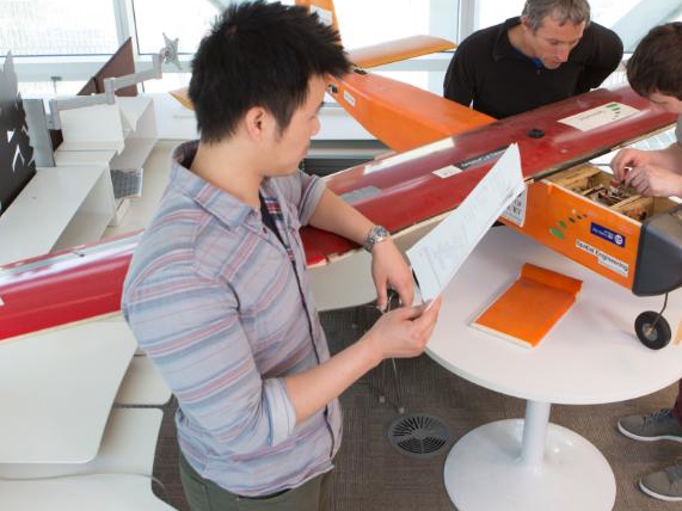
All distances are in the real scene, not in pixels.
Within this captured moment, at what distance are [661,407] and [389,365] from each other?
118 centimetres

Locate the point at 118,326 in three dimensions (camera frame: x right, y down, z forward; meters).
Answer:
(-0.69, 0.22, 2.40)

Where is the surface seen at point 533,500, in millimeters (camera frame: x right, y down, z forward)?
(691, 873, 2687)

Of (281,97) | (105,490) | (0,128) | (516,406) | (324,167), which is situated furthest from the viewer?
(324,167)

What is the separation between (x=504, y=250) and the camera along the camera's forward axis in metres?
2.57

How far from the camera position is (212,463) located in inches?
60.2

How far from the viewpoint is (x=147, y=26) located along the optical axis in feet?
14.4

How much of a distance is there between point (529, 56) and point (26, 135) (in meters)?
1.95

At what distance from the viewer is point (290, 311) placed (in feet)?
4.53

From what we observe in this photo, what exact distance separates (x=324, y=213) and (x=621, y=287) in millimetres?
1078

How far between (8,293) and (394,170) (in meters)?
1.19

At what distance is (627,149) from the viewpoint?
214cm

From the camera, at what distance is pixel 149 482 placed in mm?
1958

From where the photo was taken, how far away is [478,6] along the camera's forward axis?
4.23m

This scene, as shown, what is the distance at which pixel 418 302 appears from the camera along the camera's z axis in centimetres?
160

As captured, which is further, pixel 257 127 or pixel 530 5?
pixel 530 5

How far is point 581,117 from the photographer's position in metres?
2.75

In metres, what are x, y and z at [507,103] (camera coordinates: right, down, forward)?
(0.71, -0.65, 3.10)

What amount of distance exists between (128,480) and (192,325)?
3.16 feet

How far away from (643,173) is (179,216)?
4.52 feet

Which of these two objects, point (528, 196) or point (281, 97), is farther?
point (528, 196)

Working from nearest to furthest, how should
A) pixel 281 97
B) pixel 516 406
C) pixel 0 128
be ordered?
pixel 281 97 → pixel 0 128 → pixel 516 406

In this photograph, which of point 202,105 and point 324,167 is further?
point 324,167
